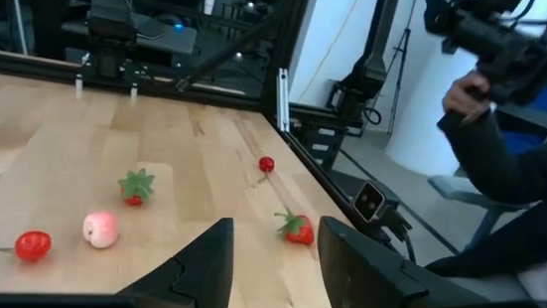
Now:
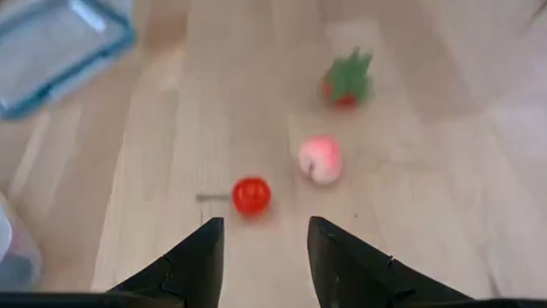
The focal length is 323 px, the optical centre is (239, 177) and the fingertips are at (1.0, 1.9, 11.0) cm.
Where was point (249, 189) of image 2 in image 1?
[32, 238]
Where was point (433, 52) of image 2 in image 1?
[201, 188]
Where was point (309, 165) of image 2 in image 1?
[89, 231]
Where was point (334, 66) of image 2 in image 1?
[127, 176]
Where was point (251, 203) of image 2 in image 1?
[31, 248]
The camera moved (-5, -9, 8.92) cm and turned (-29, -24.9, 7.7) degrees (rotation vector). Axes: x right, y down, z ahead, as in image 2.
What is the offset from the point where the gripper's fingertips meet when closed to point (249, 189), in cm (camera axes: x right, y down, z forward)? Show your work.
Same point in image 1: (32, 238)
Lens distortion: small
Without the rotation = (32, 238) rotated by (29, 24.9, -7.7) degrees = (193, 87)
Disparity in y = 87 - 189 = -102 px
Pixels from centre = 87 - 177 = -90 px
Depth = (focal length * move down - pixels from centre * move ahead) / disparity = (323 * (-9) - (-90) * 8.92) / (-102) = (-2907 - (-802.8)) / (-102) = -2104.2 / (-102) = 20.6 cm
Right of the camera = (x - centre x) * depth / focal length = (249 - 239) * 20.6 / 323 = 0.6 cm
Down from the camera = (y - centre y) * depth / focal length = (189 - 177) * 20.6 / 323 = 0.8 cm
Offset = (right, down, depth) - fingertips = (0.6, 0.8, 20.6) - (1.0, 1.9, 11.0) = (-0.4, -1.1, 9.6) cm
If I closed now, would that point be between the fingertips? no
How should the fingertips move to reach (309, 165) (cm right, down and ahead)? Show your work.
Same point in image 1: (89, 231)
Lens distortion: small
Without the rotation = (89, 231) rotated by (29, 24.9, -7.7) degrees = (236, 73)
Disparity in y = 73 - 165 = -92 px
Pixels from centre = 73 - 177 = -104 px
Depth = (focal length * move down - pixels from centre * move ahead) / disparity = (323 * (-9) - (-104) * 8.92) / (-92) = (-2907 - (-927.68)) / (-92) = -1979.32 / (-92) = 21.5 cm
Right of the camera = (x - centre x) * depth / focal length = (309 - 239) * 21.5 / 323 = 4.7 cm
Down from the camera = (y - centre y) * depth / focal length = (165 - 177) * 21.5 / 323 = -0.8 cm
Offset = (right, down, depth) - fingertips = (4.7, -0.8, 21.5) - (1.0, 1.9, 11.0) = (3.7, -2.7, 10.5) cm
If I closed now, would that point be between the fingertips? no
